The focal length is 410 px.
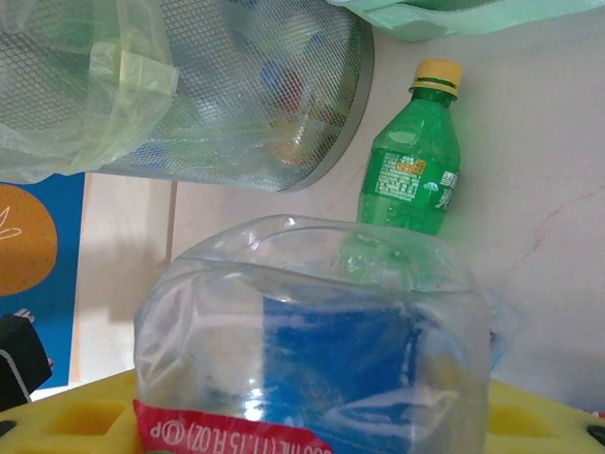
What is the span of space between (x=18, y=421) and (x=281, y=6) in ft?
0.989

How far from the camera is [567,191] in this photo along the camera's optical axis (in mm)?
237

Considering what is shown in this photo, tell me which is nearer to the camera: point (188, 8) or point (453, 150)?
point (188, 8)

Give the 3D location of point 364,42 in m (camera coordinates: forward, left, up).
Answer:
(0.353, -0.053, 0.159)

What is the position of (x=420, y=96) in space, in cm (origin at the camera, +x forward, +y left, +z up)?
(27.2, -7.8, 8.6)

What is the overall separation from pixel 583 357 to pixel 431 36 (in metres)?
0.237

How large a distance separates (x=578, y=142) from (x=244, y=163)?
23.4 centimetres

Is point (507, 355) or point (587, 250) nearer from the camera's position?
point (587, 250)

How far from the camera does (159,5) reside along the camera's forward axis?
0.747ft

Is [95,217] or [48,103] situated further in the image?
[95,217]

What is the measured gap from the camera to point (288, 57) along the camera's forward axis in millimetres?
296

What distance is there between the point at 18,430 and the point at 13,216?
2.092ft

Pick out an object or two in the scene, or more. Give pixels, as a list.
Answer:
- clear blue-labelled bottle (315, 368)

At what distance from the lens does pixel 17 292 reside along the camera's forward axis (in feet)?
1.894

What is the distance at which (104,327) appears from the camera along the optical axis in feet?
2.164

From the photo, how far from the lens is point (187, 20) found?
0.796ft

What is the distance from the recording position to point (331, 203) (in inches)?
15.23

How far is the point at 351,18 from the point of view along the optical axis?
34.1 centimetres
